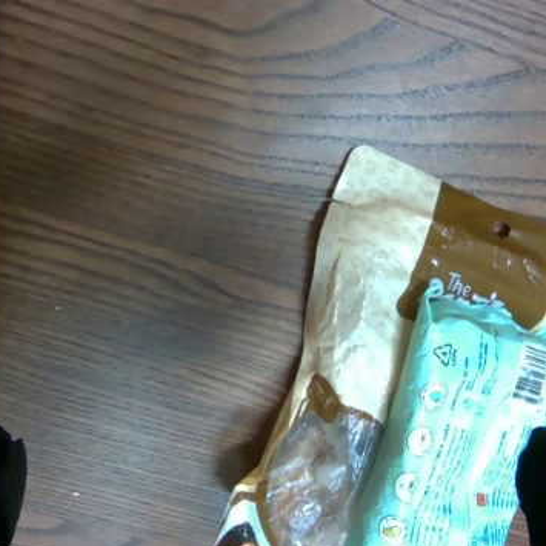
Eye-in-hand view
Would you say the pouch located at 377,292 is less than 20 cm from the gripper's fingertips? Answer: yes
The teal packet located at 468,431 - right of the hand or not? Answer: yes
Does the TCP fall short of the teal packet located at 468,431 after 4.4 cm along its heading? Answer: yes
